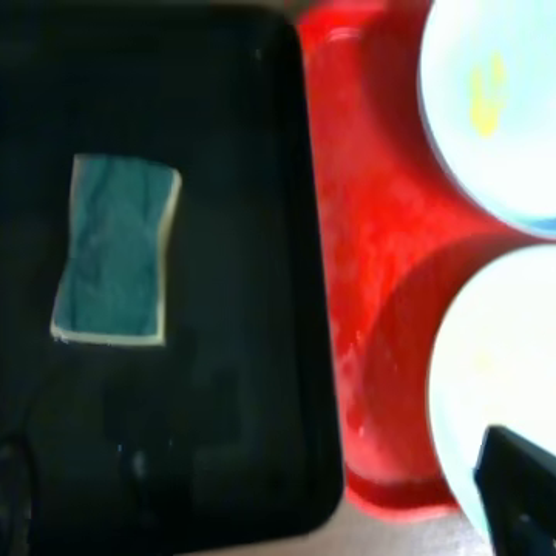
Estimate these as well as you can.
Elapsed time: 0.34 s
How wide must the gripper open to fit around the green sponge @ (119,252)?

4.7 cm

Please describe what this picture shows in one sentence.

The picture shows a black tray holding a green rectangular item with pale edges, beside a red tray with two white round dishes, one of which has a yellow mark.

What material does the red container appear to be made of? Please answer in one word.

Plastic

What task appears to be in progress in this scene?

The task appears to involve cleaning or sorting dishes.

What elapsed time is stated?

The stated elapsed time is 0.34 s.

